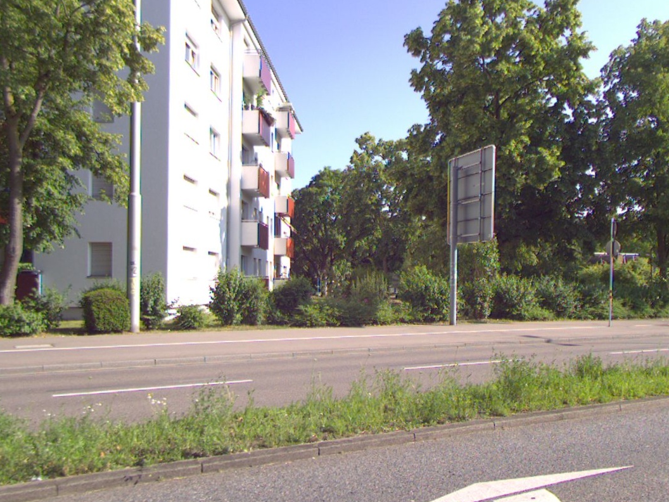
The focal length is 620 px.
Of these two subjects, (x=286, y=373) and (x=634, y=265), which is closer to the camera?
(x=286, y=373)

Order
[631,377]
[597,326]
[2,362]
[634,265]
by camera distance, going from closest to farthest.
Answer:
[631,377] < [2,362] < [597,326] < [634,265]

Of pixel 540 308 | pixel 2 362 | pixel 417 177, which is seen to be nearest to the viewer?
pixel 2 362

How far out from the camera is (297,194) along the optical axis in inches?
2724

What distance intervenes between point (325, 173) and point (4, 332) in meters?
50.4

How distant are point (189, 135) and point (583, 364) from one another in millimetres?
19997

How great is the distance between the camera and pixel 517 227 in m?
31.3

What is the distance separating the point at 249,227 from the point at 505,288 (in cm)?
1267

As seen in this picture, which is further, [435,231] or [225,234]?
[435,231]

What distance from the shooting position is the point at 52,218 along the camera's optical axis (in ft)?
54.8

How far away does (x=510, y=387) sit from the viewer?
6.91 metres

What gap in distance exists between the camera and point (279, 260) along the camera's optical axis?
160 feet

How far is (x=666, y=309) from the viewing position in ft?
96.2

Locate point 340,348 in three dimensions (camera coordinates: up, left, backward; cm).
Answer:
(-215, -14, -1424)

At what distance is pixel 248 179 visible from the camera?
101ft

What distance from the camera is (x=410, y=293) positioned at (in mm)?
22442

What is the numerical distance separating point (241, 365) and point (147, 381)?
231 centimetres

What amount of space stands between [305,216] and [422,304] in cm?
4039

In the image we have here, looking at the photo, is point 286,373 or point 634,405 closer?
point 634,405

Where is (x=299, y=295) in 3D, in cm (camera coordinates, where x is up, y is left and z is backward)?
(-143, 118, -2089)

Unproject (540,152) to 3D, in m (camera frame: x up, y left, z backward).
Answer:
(4.25, -9.28, -28.49)

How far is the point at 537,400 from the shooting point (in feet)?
22.5

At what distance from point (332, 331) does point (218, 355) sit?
4.93m
